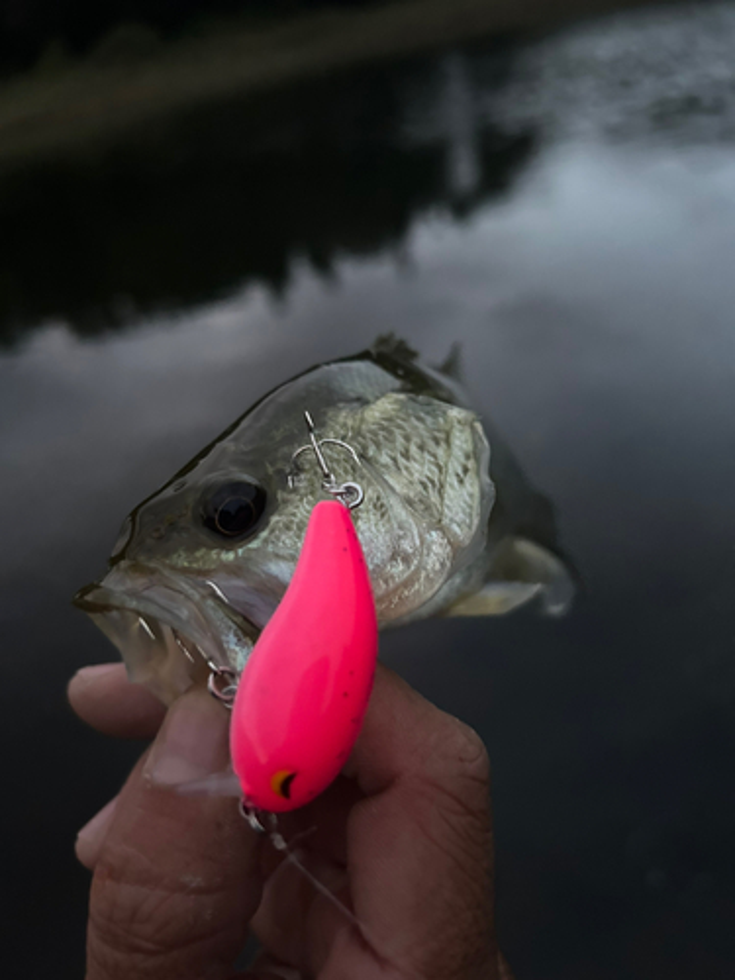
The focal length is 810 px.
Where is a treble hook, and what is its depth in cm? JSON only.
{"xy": [328, 477], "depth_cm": 14.4}
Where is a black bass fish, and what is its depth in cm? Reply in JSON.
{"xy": [271, 494], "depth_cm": 15.5}
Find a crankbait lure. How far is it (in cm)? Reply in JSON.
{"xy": [308, 661], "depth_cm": 11.7}
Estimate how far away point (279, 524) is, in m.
0.15
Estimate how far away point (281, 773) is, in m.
0.12
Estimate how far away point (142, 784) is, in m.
0.14
